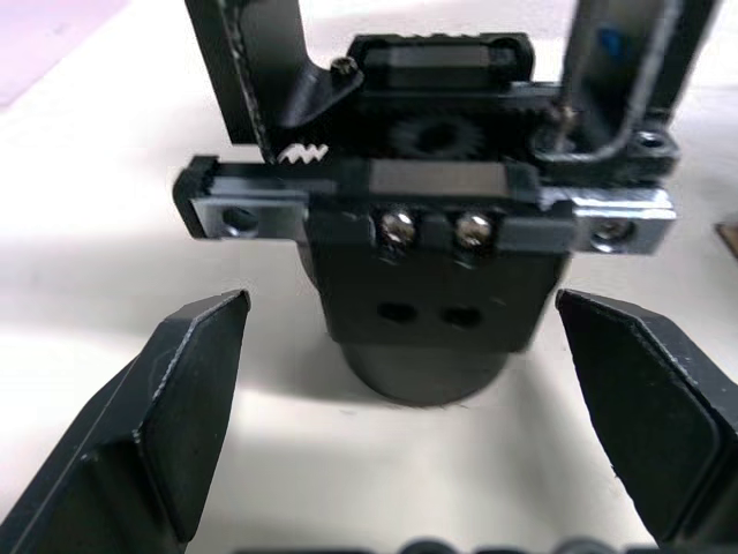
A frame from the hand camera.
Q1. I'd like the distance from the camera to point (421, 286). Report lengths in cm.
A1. 6.6 centimetres

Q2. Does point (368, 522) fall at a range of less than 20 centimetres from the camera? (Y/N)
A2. Y

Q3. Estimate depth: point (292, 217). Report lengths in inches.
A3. 2.8 inches

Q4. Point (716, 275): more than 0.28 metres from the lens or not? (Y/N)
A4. N

